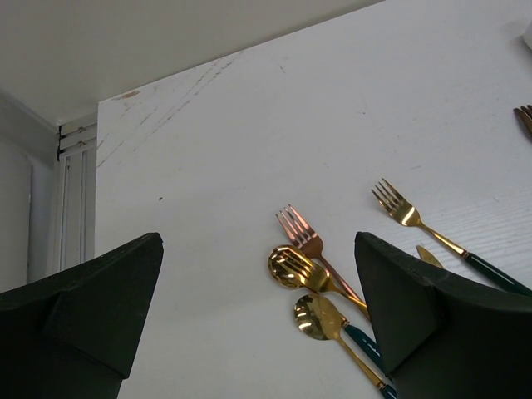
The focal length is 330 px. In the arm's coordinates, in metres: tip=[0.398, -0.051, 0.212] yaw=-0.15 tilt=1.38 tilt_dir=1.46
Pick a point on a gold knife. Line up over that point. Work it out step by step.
Gold knife: pixel (421, 249)
Going straight down, the gripper lands at: (305, 309)
Offset right in the image ~ 0.118 m
Offset up in the image ~ 0.051 m
Image right, in the arm's axes = (cos(yaw), sin(yaw)) = (cos(-0.15), sin(-0.15)) = (0.989, -0.149)
Image up, in the arm's axes = (-sin(yaw), cos(yaw)) = (0.149, 0.989)
Move = offset right * image right + offset up * image up = 0.118 * (0.989, -0.149) + 0.051 * (0.149, 0.989) = (0.124, 0.033) m
Goal = tip + move = (0.398, -0.051) + (0.124, 0.033) = (0.522, -0.018) m
Length of the move = sqrt(0.124**2 + 0.033**2) = 0.128 m
Already lined up (within 0.02 m)? 0.128 >= 0.02, so no
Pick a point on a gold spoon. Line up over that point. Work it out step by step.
Gold spoon: pixel (293, 269)
Going straight down, the gripper lands at: (305, 309)
Offset right in the image ~ -0.010 m
Offset up in the image ~ 0.039 m
Image right, in the arm's axes = (cos(yaw), sin(yaw)) = (cos(-0.15), sin(-0.15)) = (0.989, -0.149)
Image up, in the arm's axes = (-sin(yaw), cos(yaw)) = (0.149, 0.989)
Move = offset right * image right + offset up * image up = -0.010 * (0.989, -0.149) + 0.039 * (0.149, 0.989) = (-0.004, 0.040) m
Goal = tip + move = (0.398, -0.051) + (-0.004, 0.040) = (0.394, -0.011) m
Length of the move = sqrt((-0.004)**2 + 0.040**2) = 0.040 m
Already lined up (within 0.02 m)? 0.040 >= 0.02, so no
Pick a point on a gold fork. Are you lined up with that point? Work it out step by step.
Gold fork: pixel (403, 212)
Going straight down, the gripper lands at: (305, 309)
Offset right in the image ~ 0.108 m
Offset up in the image ~ 0.091 m
Image right, in the arm's axes = (cos(yaw), sin(yaw)) = (cos(-0.15), sin(-0.15)) = (0.989, -0.149)
Image up, in the arm's axes = (-sin(yaw), cos(yaw)) = (0.149, 0.989)
Move = offset right * image right + offset up * image up = 0.108 * (0.989, -0.149) + 0.091 * (0.149, 0.989) = (0.120, 0.074) m
Goal = tip + move = (0.398, -0.051) + (0.120, 0.074) = (0.518, 0.023) m
Length of the move = sqrt(0.120**2 + 0.074**2) = 0.141 m
Lined up (within 0.02 m)? 0.141 >= 0.02, so no
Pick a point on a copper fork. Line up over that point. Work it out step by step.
Copper fork: pixel (302, 234)
Going straight down, the gripper lands at: (305, 309)
Offset right in the image ~ 0.001 m
Offset up in the image ~ 0.077 m
Image right, in the arm's axes = (cos(yaw), sin(yaw)) = (cos(-0.15), sin(-0.15)) = (0.989, -0.149)
Image up, in the arm's axes = (-sin(yaw), cos(yaw)) = (0.149, 0.989)
Move = offset right * image right + offset up * image up = 0.001 * (0.989, -0.149) + 0.077 * (0.149, 0.989) = (0.012, 0.076) m
Goal = tip + move = (0.398, -0.051) + (0.012, 0.076) = (0.410, 0.025) m
Length of the move = sqrt(0.012**2 + 0.076**2) = 0.077 m
Already lined up (within 0.02 m)? 0.077 >= 0.02, so no
